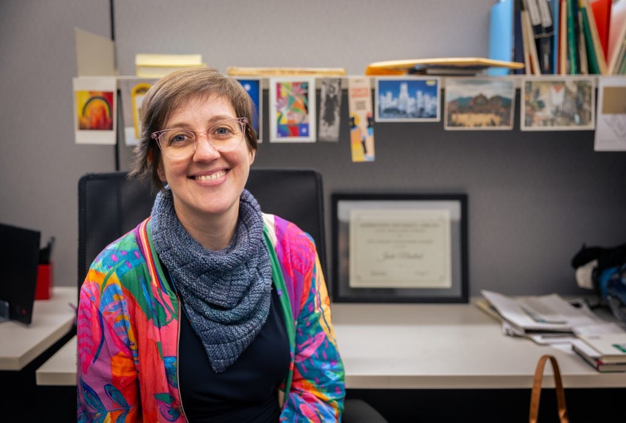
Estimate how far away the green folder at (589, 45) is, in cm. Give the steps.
Edge pixels: (580, 8), (594, 73)
True size ≈ 16.7 cm
Apparent size = √((594 - 580)² + (73 - 8)²) = 66 px
Focal length ≈ 510 px
Distance from the camera = focal length × true size / apparent size = 510 × 16.7 / 66 = 129.0 cm
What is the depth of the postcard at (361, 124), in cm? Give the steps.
Edge pixels: (359, 76), (363, 162)
True size ≈ 21.1 cm
Apparent size = √((363 - 359)² + (162 - 76)²) = 86 px
Distance from the camera = focal length × true size / apparent size = 510 × 21.1 / 86 = 125.1 cm
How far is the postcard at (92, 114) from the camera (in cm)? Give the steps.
Edge pixels: (94, 76), (94, 144)
True size ≈ 16.8 cm
Apparent size = 144 - 76 = 68 px
Distance from the camera = focal length × true size / apparent size = 510 × 16.8 / 68 = 126.0 cm
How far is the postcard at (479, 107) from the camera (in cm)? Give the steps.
Edge pixels: (444, 104), (515, 104)
True size ≈ 17.5 cm
Apparent size = 515 - 444 = 71 px
Distance from the camera = focal length × true size / apparent size = 510 × 17.5 / 71 = 125.7 cm
